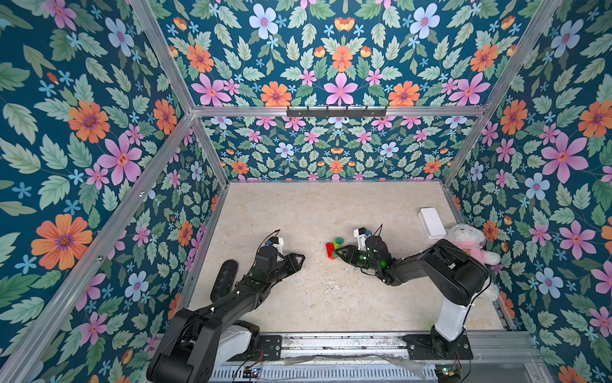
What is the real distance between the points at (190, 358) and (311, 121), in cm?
87.6
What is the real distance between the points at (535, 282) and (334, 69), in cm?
98.7
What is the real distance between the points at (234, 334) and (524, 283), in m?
0.941
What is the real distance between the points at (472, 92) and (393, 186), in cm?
50.8
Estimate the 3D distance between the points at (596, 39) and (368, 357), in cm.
106.1
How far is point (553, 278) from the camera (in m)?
0.705
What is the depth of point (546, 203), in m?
0.723
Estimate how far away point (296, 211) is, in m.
1.107
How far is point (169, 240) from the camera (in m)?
0.860
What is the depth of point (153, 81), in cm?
76.5
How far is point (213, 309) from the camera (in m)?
0.483
